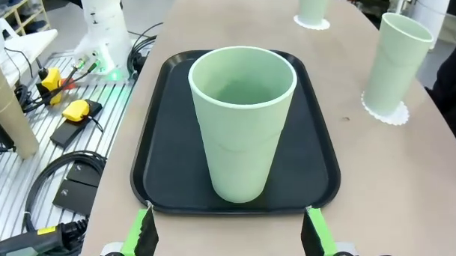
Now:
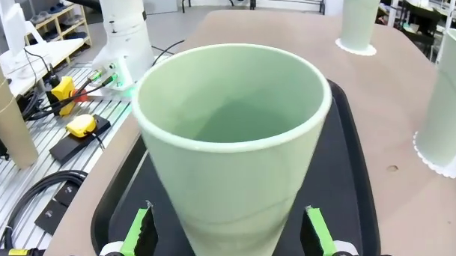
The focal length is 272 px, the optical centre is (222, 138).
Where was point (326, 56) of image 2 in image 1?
[286, 33]
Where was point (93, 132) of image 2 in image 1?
[89, 115]
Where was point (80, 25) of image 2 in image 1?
[39, 14]
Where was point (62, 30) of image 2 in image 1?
[22, 21]
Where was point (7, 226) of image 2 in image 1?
[26, 212]
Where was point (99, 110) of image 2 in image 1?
[88, 95]
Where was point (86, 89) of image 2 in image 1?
[73, 77]
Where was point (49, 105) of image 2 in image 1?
[40, 97]
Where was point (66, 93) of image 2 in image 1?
[55, 83]
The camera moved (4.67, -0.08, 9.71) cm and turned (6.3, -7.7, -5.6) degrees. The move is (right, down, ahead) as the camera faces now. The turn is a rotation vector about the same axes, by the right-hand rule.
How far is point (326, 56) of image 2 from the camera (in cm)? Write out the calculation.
In image 1: (286, 33)
Lens distortion: too large to triangulate
Depth by eye ≈ 49.6 cm
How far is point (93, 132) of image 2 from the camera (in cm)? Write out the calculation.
In image 1: (89, 115)
Lens distortion: too large to triangulate
Depth by eye ≈ 55.4 cm
